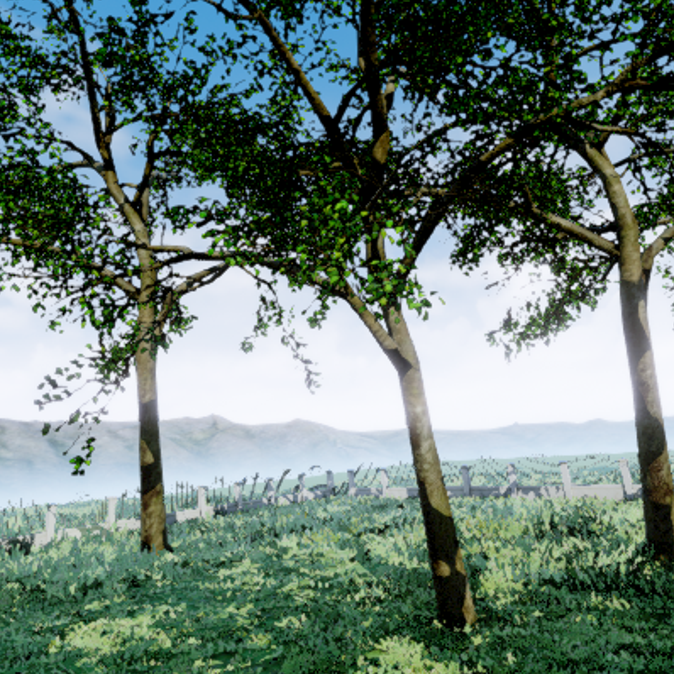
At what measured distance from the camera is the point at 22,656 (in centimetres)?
1269

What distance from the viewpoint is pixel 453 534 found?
13.3 m

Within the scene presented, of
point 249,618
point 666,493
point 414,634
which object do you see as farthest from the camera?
point 666,493

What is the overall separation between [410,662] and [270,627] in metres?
3.92

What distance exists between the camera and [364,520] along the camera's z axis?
96.7 feet

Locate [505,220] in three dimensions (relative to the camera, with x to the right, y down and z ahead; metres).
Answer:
(5.49, -3.92, 18.05)

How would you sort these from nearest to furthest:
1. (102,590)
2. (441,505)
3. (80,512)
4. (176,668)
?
(176,668), (441,505), (102,590), (80,512)

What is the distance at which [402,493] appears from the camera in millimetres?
40489

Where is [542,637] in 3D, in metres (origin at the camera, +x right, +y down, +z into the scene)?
(4.12, 6.04, 11.93)

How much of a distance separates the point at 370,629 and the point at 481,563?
6403 mm

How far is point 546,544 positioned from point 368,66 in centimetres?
1624

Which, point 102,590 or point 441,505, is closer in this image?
point 441,505

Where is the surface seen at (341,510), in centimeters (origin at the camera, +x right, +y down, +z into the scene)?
(9, 1065, 3500)

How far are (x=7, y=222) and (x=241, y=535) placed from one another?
18.8m

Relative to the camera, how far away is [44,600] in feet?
58.4

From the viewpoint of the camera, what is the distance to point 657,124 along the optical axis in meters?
33.1

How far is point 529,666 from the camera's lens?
10.5 meters

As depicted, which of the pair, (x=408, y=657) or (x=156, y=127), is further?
(x=156, y=127)

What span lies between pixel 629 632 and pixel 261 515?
2429cm

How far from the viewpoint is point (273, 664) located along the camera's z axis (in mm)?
11357

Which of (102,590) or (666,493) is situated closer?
(666,493)

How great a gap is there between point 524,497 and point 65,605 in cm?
2656

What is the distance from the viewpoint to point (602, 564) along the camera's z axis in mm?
17042
